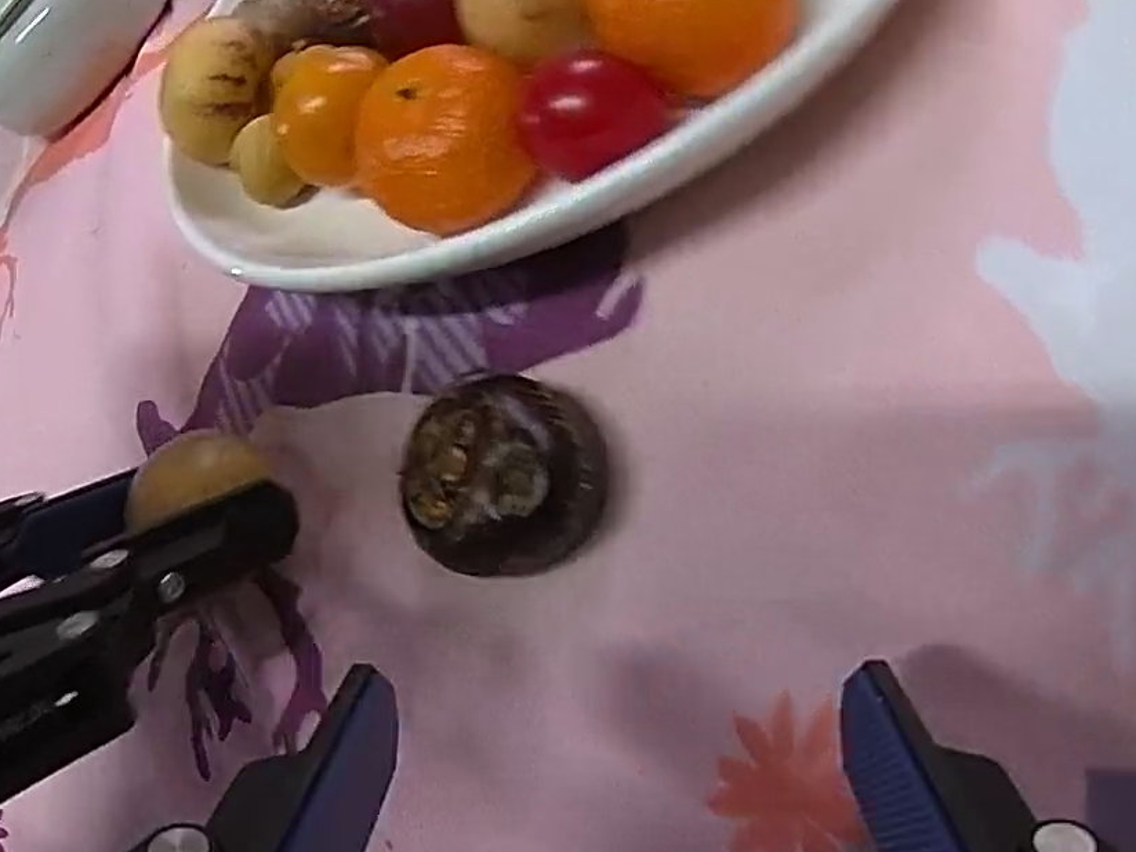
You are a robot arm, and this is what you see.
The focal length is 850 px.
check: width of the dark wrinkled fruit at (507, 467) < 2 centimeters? no
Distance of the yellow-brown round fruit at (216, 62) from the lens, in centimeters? About 20.2 centimeters from the camera.
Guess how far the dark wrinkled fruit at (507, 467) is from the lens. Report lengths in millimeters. About 157 millimeters.
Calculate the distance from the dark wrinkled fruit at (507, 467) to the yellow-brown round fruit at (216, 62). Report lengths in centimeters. I'd say 15.5 centimeters.
